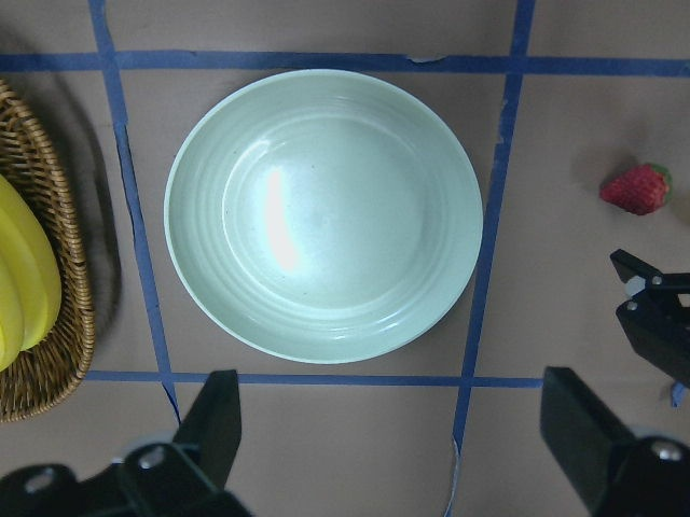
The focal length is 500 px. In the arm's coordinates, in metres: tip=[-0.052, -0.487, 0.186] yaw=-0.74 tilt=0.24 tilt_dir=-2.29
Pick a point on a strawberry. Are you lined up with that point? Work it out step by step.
Strawberry: pixel (640, 191)
Going straight down, the gripper lands at: (374, 196)
Gap right in the picture: about 0.155 m
Gap up in the picture: about 0.008 m
Picture right, in the arm's axes = (cos(yaw), sin(yaw)) = (cos(-0.74), sin(-0.74)) = (0.738, -0.674)
Picture up, in the arm's axes = (-sin(yaw), cos(yaw)) = (0.674, 0.738)
Move = gap right * picture right + gap up * picture up = 0.155 * (0.738, -0.674) + 0.008 * (0.674, 0.738) = (0.120, -0.099) m
Goal = tip + move = (-0.052, -0.487) + (0.120, -0.099) = (0.068, -0.586) m
Distance to move = sqrt(0.120^2 + (-0.099)^2) = 0.156 m
Lined up (within 0.02 m)? 0.156 >= 0.02, so no
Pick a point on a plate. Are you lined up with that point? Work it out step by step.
Plate: pixel (321, 209)
Going straight down, the gripper lands at: (374, 196)
Gap right in the picture: about -0.035 m
Gap up in the picture: about -0.008 m
Picture right, in the arm's axes = (cos(yaw), sin(yaw)) = (cos(-0.74), sin(-0.74)) = (0.738, -0.674)
Picture up, in the arm's axes = (-sin(yaw), cos(yaw)) = (0.674, 0.738)
Move = gap right * picture right + gap up * picture up = -0.035 * (0.738, -0.674) + (-0.008) * (0.674, 0.738) = (-0.031, 0.018) m
Goal = tip + move = (-0.052, -0.487) + (-0.031, 0.018) = (-0.083, -0.469) m
Distance to move = sqrt((-0.031)^2 + 0.018^2) = 0.036 m
Lined up (within 0.02 m)? 0.036 >= 0.02, so no
